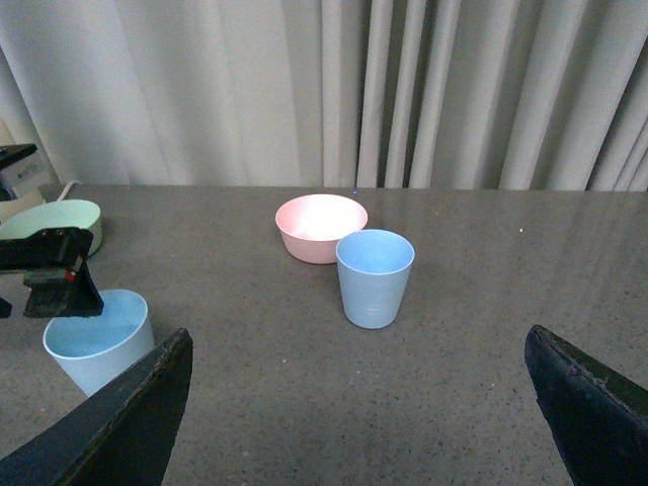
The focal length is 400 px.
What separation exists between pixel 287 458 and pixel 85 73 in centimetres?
63.4

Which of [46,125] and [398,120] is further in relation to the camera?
[46,125]

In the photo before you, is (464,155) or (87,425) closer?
(87,425)

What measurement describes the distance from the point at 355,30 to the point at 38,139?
0.57 m

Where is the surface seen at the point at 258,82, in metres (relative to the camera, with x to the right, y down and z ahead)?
(-0.098, -0.248, 0.603)

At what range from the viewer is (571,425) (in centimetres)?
8.4

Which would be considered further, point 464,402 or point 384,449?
point 464,402

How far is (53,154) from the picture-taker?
0.71 m

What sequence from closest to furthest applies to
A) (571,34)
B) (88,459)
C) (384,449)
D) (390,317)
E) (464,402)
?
(88,459), (384,449), (464,402), (390,317), (571,34)

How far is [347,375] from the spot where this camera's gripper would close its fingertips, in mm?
285

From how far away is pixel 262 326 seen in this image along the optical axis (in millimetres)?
421

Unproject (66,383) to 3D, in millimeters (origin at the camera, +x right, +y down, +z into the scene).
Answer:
(-235, 123, 364)

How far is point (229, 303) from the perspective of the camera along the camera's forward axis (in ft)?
1.49

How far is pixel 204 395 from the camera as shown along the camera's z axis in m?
0.35

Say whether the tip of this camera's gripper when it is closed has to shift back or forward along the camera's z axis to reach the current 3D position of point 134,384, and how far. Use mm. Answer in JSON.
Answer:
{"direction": "back", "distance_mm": 24}

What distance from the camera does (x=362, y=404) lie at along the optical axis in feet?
1.13

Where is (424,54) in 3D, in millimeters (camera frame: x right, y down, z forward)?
(146, -281, 581)

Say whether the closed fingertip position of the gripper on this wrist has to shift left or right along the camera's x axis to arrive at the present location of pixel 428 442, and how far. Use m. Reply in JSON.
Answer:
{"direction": "right", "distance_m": 0.074}

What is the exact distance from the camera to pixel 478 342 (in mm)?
401

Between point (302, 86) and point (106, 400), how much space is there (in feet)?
1.96

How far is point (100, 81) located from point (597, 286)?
2.479 feet

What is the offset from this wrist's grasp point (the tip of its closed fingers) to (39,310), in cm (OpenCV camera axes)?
(-20.0, 2.0, 17.0)

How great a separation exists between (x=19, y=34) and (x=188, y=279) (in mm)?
465

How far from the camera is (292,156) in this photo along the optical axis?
67.3 cm

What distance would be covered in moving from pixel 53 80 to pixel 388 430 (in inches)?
27.62

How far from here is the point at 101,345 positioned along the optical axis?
1.149 feet

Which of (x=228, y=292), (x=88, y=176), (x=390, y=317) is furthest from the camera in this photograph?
(x=88, y=176)
